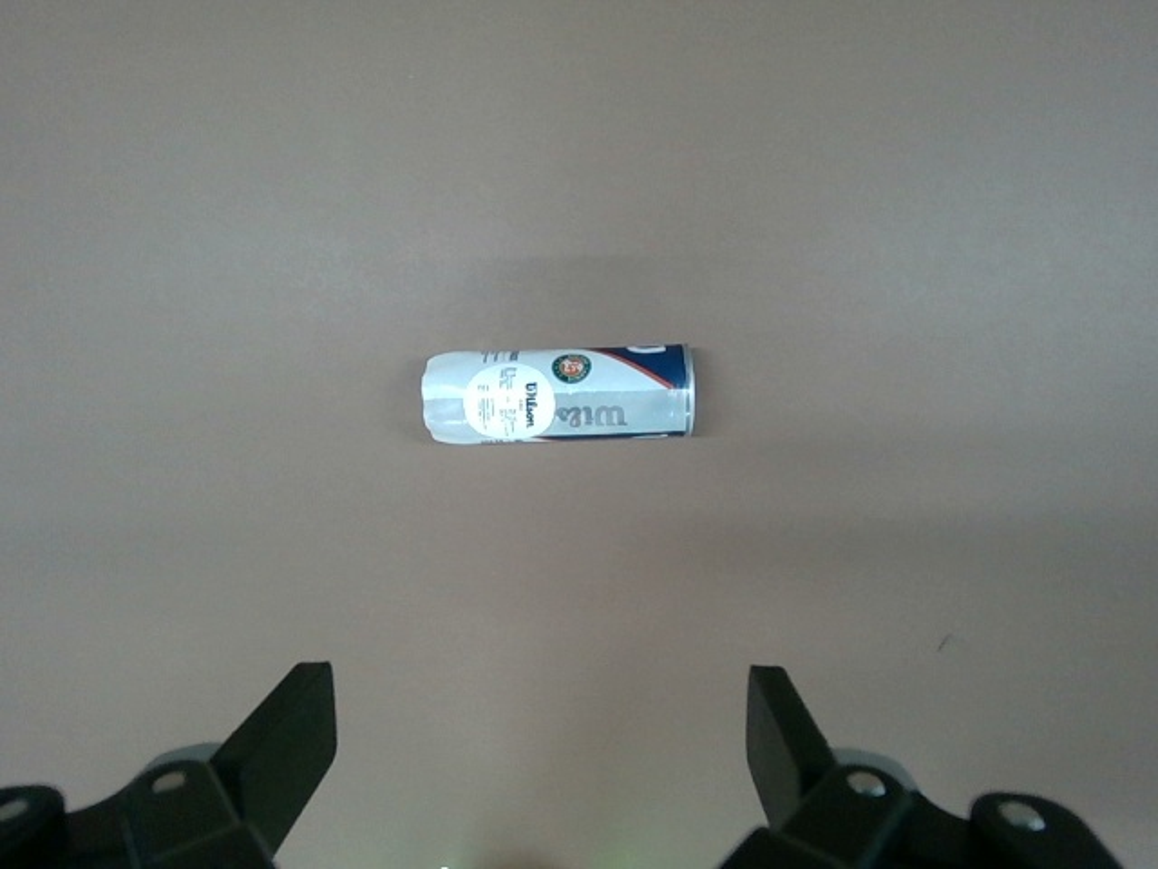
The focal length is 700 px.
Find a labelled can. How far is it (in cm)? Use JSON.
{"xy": [493, 397], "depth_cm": 54.1}
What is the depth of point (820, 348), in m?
0.60
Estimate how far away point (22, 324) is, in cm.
60.6
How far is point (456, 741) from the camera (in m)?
0.66
